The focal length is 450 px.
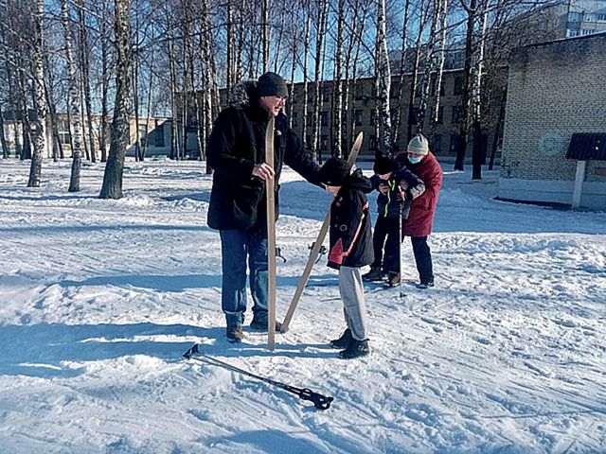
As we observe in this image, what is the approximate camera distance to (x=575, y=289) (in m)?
4.98

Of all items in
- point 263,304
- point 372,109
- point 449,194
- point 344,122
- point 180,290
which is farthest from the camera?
point 372,109

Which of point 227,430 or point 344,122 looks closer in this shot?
point 227,430

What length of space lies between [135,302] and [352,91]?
37.0 m

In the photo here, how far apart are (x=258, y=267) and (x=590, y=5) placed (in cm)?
3193

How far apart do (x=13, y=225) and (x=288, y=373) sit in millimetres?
7100

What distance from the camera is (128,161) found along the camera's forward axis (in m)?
34.9

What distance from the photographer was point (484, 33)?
19250 millimetres

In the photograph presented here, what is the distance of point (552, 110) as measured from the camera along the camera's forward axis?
15297 mm

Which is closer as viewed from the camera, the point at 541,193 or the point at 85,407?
the point at 85,407

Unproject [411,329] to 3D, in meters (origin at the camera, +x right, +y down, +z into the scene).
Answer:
(0.93, 0.88, 3.86)

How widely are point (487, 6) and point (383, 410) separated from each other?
1981cm

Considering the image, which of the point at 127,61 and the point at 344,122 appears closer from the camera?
the point at 127,61

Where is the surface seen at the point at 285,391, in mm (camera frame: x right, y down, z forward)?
(-110, 1030, 2830)

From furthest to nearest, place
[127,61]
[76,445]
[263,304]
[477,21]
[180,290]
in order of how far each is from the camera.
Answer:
[477,21], [127,61], [180,290], [263,304], [76,445]

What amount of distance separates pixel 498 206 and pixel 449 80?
33301mm

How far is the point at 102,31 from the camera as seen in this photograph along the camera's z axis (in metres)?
11.4

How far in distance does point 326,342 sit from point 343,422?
1039 mm

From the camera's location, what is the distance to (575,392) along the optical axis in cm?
290

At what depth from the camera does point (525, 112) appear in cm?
1585

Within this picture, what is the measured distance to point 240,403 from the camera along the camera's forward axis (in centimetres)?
271

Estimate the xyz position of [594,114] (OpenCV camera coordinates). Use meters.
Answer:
(9.39, -3.62, 14.56)

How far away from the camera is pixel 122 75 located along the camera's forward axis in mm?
10867
